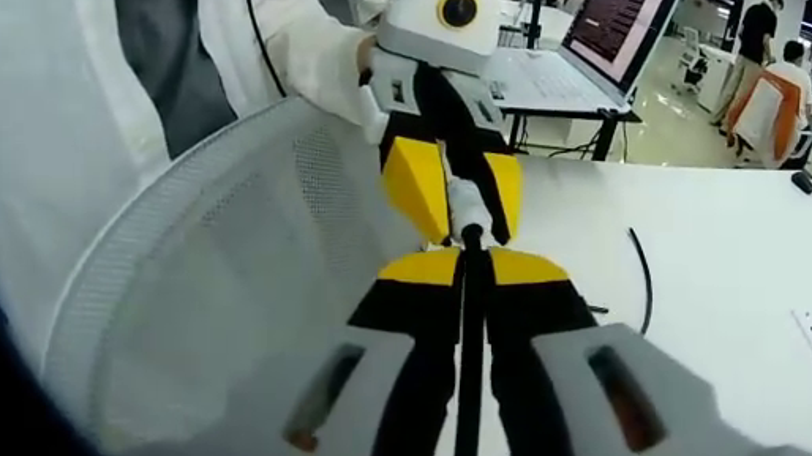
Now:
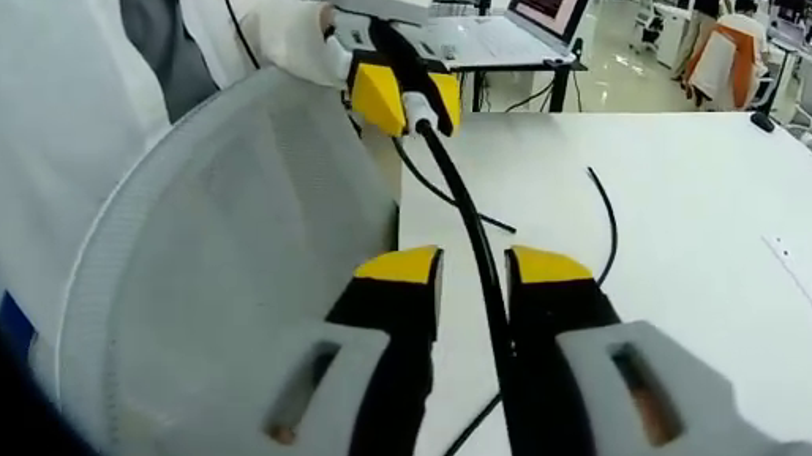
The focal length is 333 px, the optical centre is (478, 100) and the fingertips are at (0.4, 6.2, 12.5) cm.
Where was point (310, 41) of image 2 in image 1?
[344, 75]
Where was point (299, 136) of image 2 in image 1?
[324, 176]
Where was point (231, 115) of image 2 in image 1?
[247, 150]
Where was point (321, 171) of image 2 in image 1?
[345, 217]
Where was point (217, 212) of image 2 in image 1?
[223, 254]
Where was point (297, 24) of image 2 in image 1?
[332, 53]
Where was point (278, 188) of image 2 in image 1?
[294, 235]
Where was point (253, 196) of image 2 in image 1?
[265, 243]
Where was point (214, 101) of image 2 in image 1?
[228, 133]
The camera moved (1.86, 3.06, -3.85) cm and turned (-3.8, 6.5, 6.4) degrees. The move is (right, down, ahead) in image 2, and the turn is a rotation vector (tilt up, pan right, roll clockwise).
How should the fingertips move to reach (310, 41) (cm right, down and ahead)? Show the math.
In image 1: (344, 75)
Lens distortion: too large to triangulate
Depth ≈ 27.7 cm
Right of the camera ≈ -15.6 cm
Down from the camera ≈ -5.4 cm
Offset = (right, down, depth) − fingertips = (-15.6, -5.4, 27.7) − (0.4, 6.2, 12.5) = (-16.0, -11.6, 15.2) cm
Is that point where the fingertips would close? no
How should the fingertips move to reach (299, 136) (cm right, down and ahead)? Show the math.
In image 1: (324, 176)
Lens distortion: too large to triangulate
Depth ≈ 29.0 cm
Right of the camera ≈ -17.5 cm
Down from the camera ≈ 3.5 cm
Offset = (right, down, depth) − fingertips = (-17.5, 3.5, 29.0) − (0.4, 6.2, 12.5) = (-17.9, -2.7, 16.5) cm
Is that point where the fingertips would close? no
